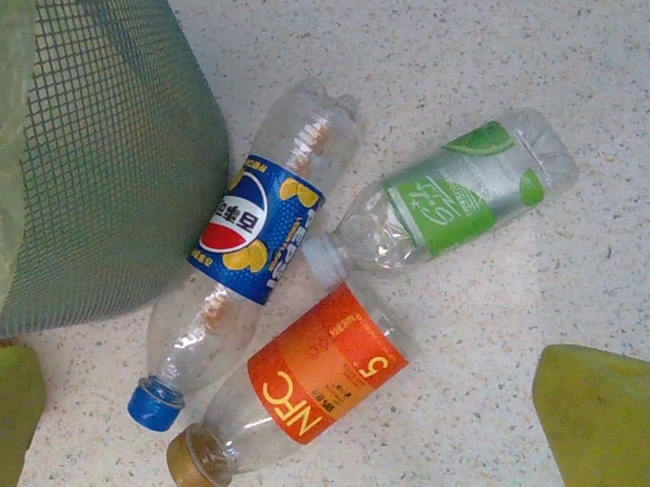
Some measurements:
Suppose someone nudged the green-label bottle at pixel (462,195) farther from the gripper. In the camera's view, would it shift right or left?
(A) left
(B) right
Answer: B
If the blue-label bottle at pixel (252,226) were pushed toward the left edge of the photo, would it get horizontally farther from the green-label bottle at pixel (462,195)?
(A) yes
(B) no
Answer: A
